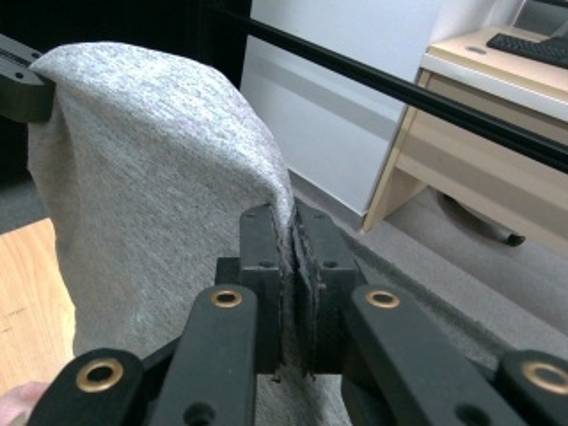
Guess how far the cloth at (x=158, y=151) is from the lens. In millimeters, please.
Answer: ~118 mm
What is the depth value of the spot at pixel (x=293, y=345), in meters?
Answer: ~0.089 m
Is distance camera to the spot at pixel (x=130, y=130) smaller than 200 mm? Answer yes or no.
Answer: yes
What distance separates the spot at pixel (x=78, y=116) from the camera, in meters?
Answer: ~0.143 m
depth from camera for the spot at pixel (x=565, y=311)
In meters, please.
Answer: ~1.432 m
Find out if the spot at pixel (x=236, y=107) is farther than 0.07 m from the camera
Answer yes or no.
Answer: yes
